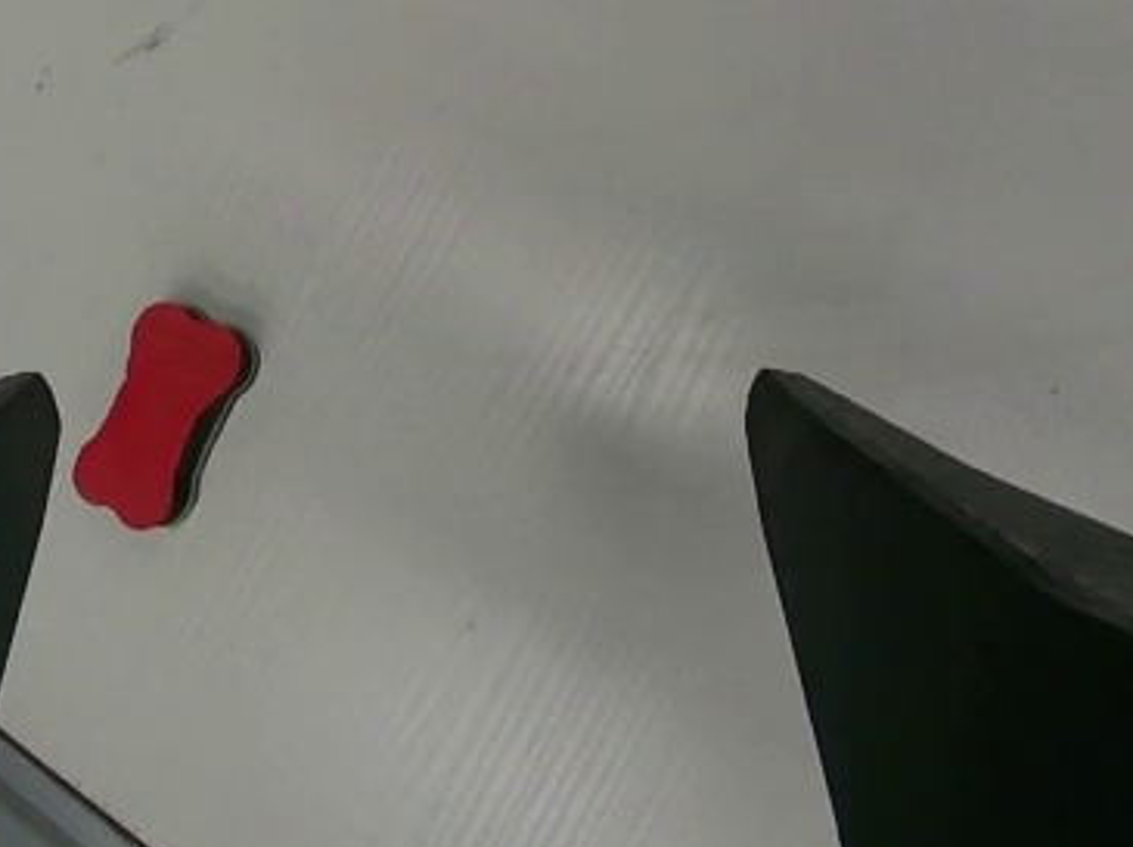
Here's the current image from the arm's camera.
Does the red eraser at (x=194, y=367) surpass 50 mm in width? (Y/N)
N
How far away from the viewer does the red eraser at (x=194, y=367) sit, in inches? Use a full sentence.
In camera coordinates, the red eraser at (x=194, y=367) has a depth of 15.4 in.
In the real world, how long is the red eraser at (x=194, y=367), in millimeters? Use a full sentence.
The overall length of the red eraser at (x=194, y=367) works out to 69 mm.
